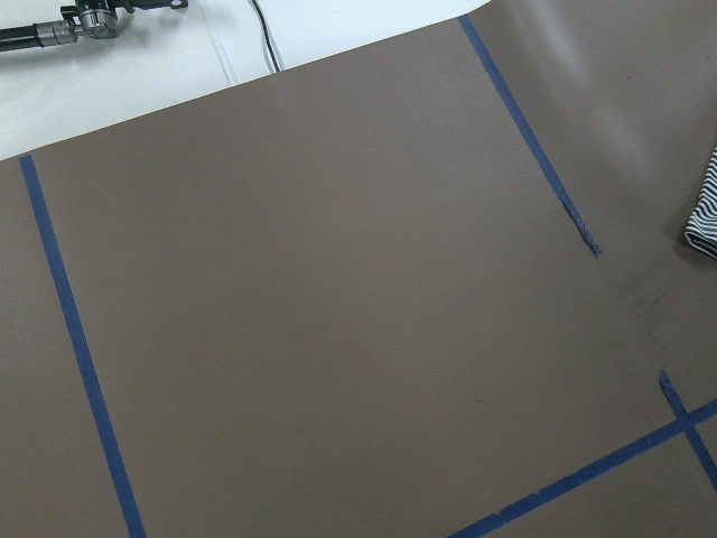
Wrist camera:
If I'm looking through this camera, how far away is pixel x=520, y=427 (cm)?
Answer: 39.3
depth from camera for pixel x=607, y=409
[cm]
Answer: 40.2
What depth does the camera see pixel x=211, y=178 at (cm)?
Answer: 42.8
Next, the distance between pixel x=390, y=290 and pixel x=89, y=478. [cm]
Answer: 25.4
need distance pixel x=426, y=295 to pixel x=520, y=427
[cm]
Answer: 12.2
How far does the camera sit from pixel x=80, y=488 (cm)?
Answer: 36.0
